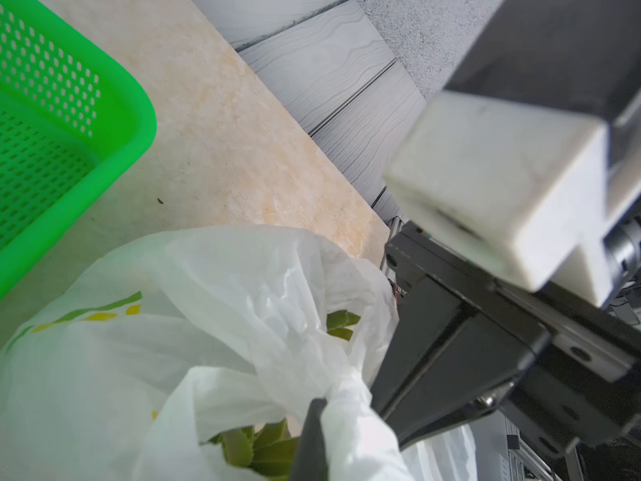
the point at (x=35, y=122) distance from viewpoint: 28 centimetres
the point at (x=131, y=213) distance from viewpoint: 31 centimetres
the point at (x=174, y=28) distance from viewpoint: 47 centimetres
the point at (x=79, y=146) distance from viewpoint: 29 centimetres
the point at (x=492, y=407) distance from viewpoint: 10 centimetres
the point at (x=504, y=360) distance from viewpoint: 9 centimetres
